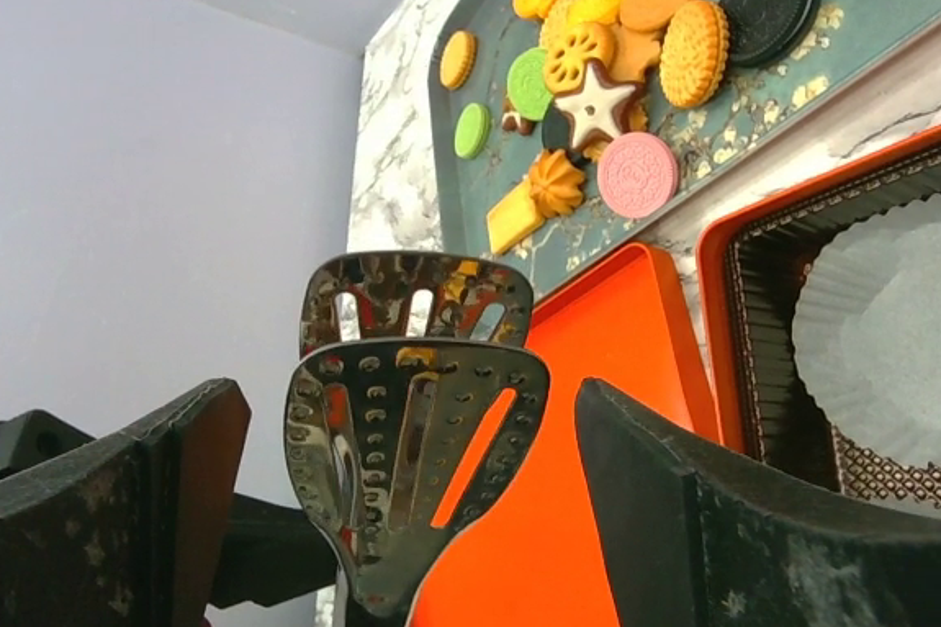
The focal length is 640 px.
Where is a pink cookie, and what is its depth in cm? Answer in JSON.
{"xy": [637, 166], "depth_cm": 33.0}
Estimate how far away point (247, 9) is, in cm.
79.4
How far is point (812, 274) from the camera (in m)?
0.237
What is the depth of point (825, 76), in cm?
26.4
